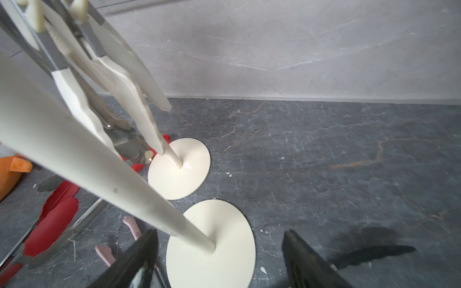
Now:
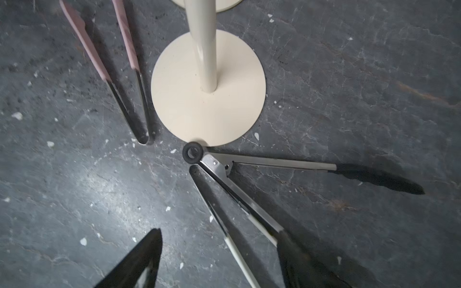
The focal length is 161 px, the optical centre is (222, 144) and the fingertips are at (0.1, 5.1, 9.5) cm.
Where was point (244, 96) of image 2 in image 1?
[238, 240]
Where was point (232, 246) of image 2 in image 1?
out of view
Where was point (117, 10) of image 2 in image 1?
[131, 228]
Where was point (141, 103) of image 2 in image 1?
out of view
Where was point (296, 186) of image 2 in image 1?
out of view
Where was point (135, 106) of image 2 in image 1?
out of view
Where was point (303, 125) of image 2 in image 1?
[291, 237]
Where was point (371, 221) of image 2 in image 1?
out of view
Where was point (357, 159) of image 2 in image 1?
[350, 242]
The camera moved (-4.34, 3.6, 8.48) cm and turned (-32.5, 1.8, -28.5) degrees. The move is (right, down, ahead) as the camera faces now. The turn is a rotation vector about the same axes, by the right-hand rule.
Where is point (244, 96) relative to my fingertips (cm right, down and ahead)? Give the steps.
Match in image 1: (238, 240)
Lens distortion: small, but non-square pixels can throw off triangulation
Estimated depth: about 19.4 cm
Right of the camera: about 2.7 cm
Down from the camera: about -5.3 cm
From the fingertips = (right, down, depth) - fingertips = (2.7, -5.3, 19.4) - (0.1, 5.1, 9.5) = (2.6, -10.4, 9.9) cm
Is that point where the fingertips would close? no
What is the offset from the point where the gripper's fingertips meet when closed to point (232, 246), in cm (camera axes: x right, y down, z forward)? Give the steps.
Match in image 1: out of view, so can't triangulate
Estimated depth: about 17.5 cm
Right of the camera: about 1.1 cm
Down from the camera: about 10.4 cm
From the fingertips = (right, down, depth) - fingertips = (1.1, 10.4, 17.5) - (0.1, 5.1, 9.5) = (1.0, 5.3, 8.0) cm
Is that point where the fingertips would close? no
